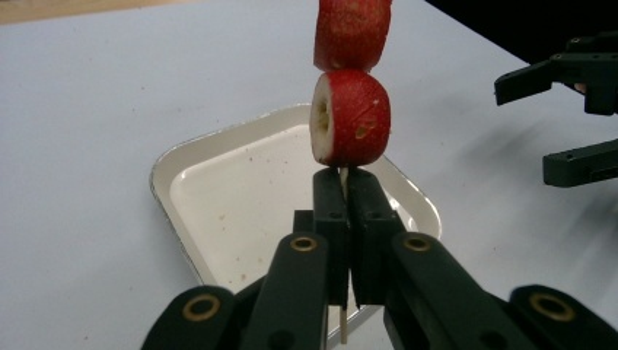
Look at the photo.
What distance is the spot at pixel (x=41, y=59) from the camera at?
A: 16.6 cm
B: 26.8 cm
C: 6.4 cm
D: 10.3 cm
B
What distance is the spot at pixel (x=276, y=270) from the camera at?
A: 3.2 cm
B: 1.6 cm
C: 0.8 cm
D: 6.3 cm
D
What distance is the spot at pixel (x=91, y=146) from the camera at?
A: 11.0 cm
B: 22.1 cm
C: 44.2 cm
B
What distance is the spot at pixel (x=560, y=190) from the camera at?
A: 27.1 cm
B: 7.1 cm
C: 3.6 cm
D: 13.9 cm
A
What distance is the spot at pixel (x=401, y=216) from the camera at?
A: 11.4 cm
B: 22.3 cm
B
